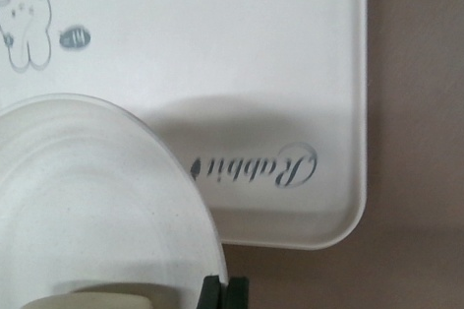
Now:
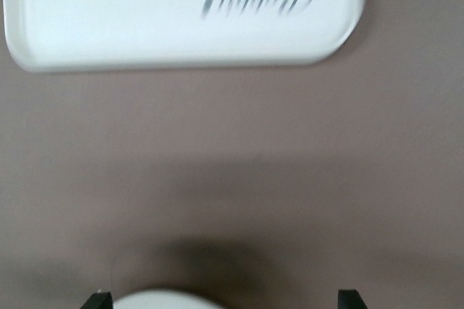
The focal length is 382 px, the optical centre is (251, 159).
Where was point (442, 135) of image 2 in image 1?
out of view
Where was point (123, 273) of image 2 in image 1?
out of view
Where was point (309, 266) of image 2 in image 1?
out of view
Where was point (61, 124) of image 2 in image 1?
hidden
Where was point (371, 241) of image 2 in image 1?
out of view
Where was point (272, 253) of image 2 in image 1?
out of view
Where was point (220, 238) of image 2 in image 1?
out of view
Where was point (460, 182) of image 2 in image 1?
out of view
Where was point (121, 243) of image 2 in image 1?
out of view
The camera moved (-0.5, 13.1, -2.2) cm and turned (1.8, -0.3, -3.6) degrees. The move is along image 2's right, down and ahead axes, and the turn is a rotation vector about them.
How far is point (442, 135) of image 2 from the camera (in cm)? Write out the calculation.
Same point in image 1: out of view, so can't triangulate
Estimated depth ≈ 24.2 cm
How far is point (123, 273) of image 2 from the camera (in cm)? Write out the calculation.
Same point in image 1: out of view, so can't triangulate
Estimated depth ≈ 33.0 cm
